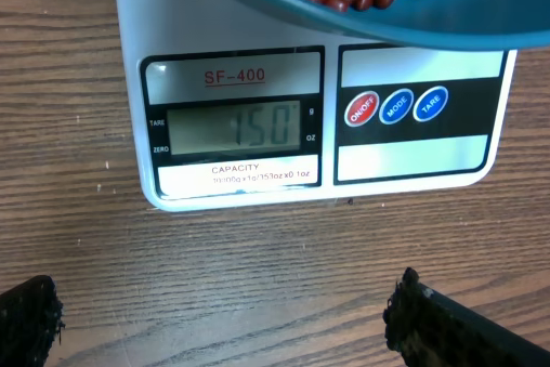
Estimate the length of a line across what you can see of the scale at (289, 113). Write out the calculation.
Physical span ≈ 15.1 cm
Edge pixels: (129, 94), (507, 94)
Span in pixels = 507 − 129 = 378 px
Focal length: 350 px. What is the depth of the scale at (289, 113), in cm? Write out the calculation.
Distance = focal length × physical span / span in pixels = 350 × 15.1 / 378 = 14.0 cm
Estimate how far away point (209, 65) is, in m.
0.13
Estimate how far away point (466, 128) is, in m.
0.15
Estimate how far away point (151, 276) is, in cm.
16.7
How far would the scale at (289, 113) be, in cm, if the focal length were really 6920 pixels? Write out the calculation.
Distance = focal length × physical span / span in pixels = 6920 × 15.1 / 378 = 276.4 cm
